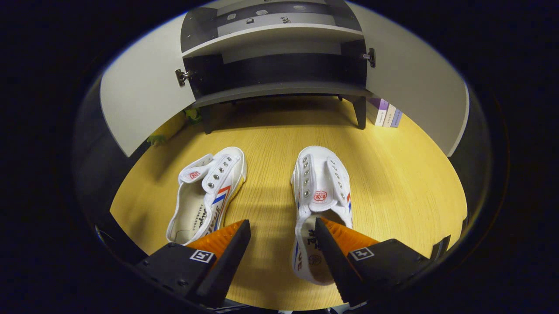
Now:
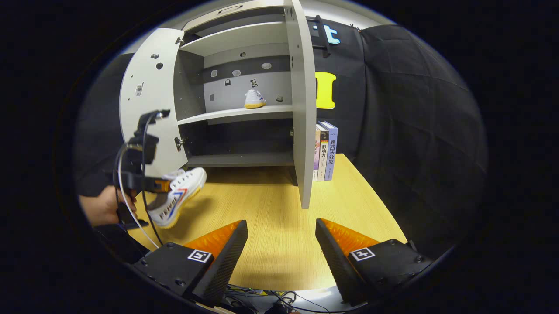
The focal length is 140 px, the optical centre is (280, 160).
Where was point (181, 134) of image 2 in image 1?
[186, 67]
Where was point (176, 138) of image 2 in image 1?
[179, 70]
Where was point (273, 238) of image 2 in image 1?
[359, 213]
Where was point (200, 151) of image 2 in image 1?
[214, 90]
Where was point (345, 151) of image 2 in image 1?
hidden
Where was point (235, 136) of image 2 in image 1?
[261, 71]
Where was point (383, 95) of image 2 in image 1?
out of view
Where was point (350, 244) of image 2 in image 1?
on the gripper
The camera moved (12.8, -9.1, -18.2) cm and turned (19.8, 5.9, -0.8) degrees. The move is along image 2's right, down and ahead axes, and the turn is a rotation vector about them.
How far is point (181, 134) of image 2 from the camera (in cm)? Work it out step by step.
Match in image 1: (186, 67)
Lens distortion: too large to triangulate
Depth ≈ 47.2 cm
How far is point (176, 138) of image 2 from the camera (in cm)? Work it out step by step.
Match in image 1: (179, 70)
Lens distortion: too large to triangulate
Depth ≈ 44.0 cm
